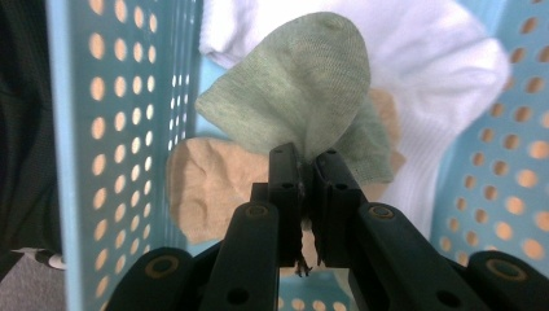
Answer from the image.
Please compare the tan sock at <209, 188> and the point at <73, 298> and say which is nearer to the camera.

The point at <73, 298>

farther from camera: the point at <440, 242> than the point at <39, 204>?

No

Depth reading at the point at <464, 90>?

6.0 inches

Estimate the real-world distance between the tan sock at <209, 188> and the point at <334, 233>.

4.6 inches

Depth of the point at <448, 175> from the viewer?

7.5 inches

